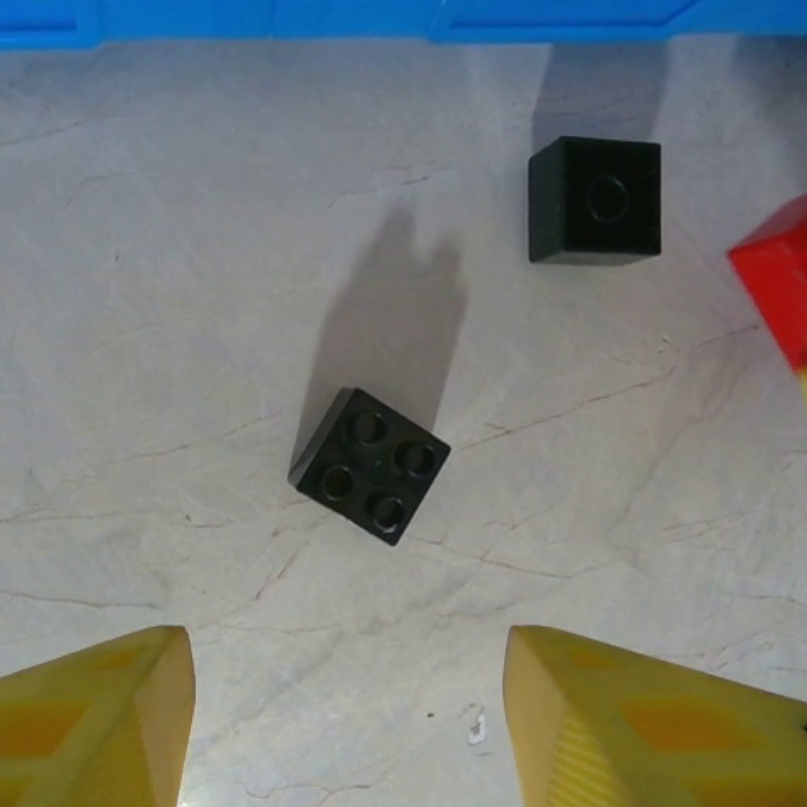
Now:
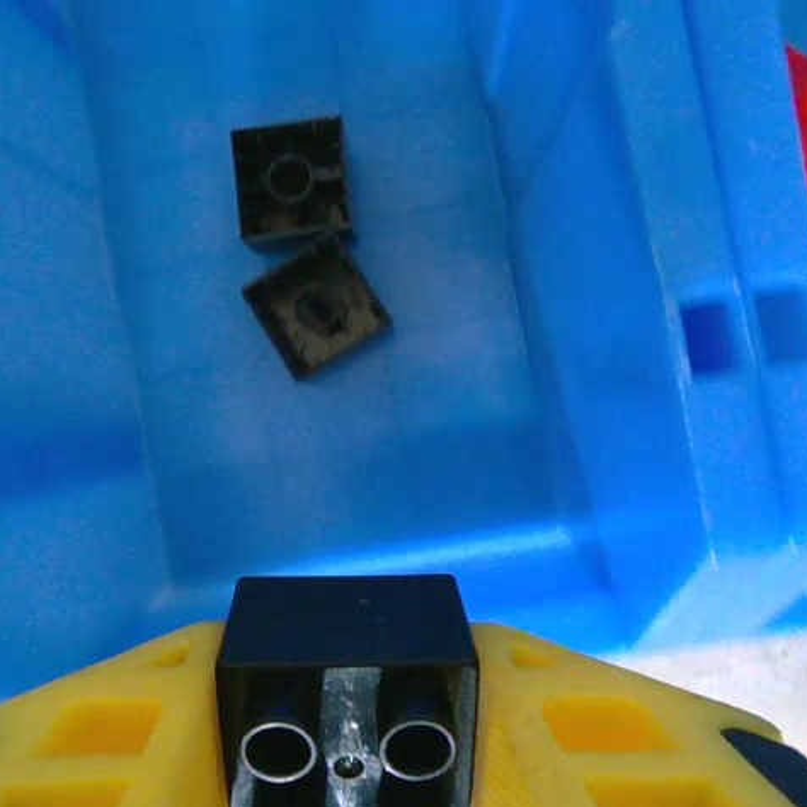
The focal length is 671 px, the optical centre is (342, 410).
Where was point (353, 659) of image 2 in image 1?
moved
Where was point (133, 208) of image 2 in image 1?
out of view
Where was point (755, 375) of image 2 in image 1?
out of view
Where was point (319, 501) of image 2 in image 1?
out of view
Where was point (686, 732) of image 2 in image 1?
on the gripper
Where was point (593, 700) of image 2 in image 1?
on the gripper
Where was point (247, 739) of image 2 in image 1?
on the gripper
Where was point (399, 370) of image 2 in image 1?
out of view
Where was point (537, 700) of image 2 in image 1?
on the gripper
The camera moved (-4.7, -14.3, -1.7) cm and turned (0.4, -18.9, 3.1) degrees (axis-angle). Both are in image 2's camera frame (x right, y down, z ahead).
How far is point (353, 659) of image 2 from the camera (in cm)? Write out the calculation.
Match in image 1: it moved, so can't triangulate
Depth by eye: about 7.6 cm
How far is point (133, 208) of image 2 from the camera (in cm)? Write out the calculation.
Match in image 1: out of view, so can't triangulate
Depth by eye: about 21.6 cm
